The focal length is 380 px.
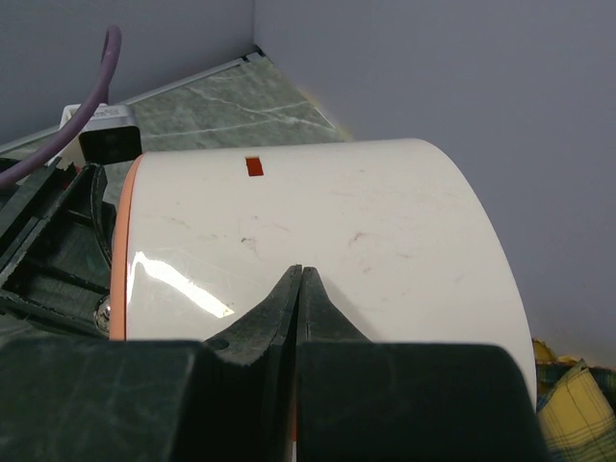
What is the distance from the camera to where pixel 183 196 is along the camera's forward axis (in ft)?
0.555

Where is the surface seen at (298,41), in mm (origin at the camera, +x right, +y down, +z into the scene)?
(-23, -264, 530)

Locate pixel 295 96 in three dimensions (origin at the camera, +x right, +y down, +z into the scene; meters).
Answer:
(-0.030, -0.196, 0.561)

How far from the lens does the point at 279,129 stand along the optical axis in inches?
20.65

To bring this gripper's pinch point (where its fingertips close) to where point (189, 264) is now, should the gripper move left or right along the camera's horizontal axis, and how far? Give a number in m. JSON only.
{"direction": "left", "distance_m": 0.045}

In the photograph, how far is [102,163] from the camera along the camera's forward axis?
296 millimetres

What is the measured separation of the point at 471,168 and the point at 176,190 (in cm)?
31.4

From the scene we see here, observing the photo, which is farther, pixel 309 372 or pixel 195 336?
pixel 195 336

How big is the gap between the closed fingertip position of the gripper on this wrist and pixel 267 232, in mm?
26

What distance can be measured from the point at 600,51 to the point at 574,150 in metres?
0.074

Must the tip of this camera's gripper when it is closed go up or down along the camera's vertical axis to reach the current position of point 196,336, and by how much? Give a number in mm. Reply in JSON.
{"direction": "down", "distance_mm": 21}

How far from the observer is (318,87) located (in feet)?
1.768

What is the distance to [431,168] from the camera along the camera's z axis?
19.3 centimetres

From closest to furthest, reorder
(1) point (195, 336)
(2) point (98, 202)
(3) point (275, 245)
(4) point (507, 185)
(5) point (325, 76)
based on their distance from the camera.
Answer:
1. (1) point (195, 336)
2. (3) point (275, 245)
3. (2) point (98, 202)
4. (4) point (507, 185)
5. (5) point (325, 76)

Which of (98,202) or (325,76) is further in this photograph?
(325,76)

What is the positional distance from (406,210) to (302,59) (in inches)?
17.35

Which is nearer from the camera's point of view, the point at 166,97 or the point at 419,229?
the point at 419,229

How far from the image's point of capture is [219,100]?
53.9 cm

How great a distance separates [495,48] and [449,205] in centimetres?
21.0

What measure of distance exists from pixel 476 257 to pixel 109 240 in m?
0.223

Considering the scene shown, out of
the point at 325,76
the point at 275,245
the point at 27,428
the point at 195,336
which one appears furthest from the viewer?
the point at 325,76

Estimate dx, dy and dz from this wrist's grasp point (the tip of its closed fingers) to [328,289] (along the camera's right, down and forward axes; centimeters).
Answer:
(1.1, 0.5, 0.1)

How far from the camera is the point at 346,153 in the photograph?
197 mm

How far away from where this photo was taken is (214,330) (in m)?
0.139

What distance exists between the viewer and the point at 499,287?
0.509ft

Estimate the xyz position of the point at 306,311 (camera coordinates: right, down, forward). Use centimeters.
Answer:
(-0.2, 2.1, 9.7)

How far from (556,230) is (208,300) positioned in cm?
32.8
